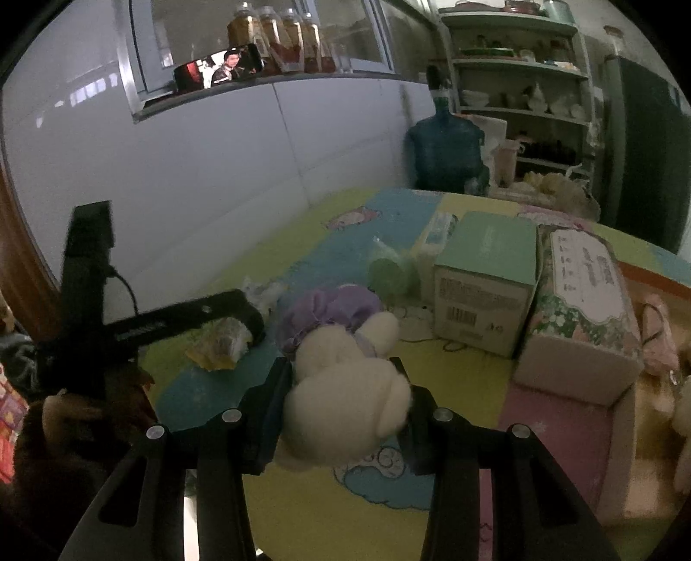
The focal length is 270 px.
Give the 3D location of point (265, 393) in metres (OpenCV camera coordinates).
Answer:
(-0.028, 0.037, 0.091)

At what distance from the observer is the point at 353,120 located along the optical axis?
22.49 inches

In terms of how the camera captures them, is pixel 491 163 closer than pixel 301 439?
No

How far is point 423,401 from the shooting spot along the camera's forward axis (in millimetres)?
83

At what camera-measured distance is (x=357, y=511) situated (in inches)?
4.31

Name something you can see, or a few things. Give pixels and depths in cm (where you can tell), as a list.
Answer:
- soft floral tissue pack [582, 297]
- pale green cardboard box [488, 276]: 13.7 cm
- shallow pink tray [561, 431]
- blue water jug [445, 151]
- fluffy white plush [345, 388]: 8.8 cm

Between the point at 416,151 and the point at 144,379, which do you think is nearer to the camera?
the point at 144,379

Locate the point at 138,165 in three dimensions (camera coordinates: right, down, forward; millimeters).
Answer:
(-255, -164, 235)

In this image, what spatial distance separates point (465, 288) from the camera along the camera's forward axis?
15.0 centimetres

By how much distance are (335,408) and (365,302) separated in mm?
64

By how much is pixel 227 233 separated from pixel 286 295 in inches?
7.16

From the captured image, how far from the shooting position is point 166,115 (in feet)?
0.785

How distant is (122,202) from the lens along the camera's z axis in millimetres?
231

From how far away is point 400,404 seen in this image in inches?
3.17

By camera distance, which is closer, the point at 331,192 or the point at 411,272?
the point at 411,272

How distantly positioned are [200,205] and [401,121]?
2.567 feet

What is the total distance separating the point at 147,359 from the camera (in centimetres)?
25.2

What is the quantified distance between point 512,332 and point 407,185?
2.872 feet
